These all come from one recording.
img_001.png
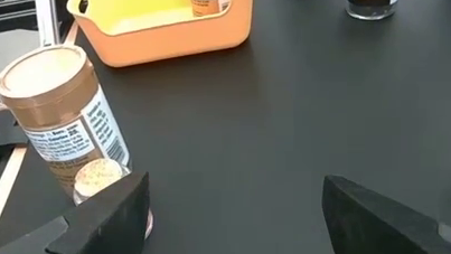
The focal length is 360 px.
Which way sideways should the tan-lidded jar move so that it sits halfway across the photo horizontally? Right
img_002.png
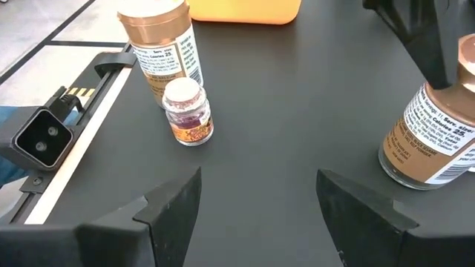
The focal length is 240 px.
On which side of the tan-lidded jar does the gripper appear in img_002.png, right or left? Right
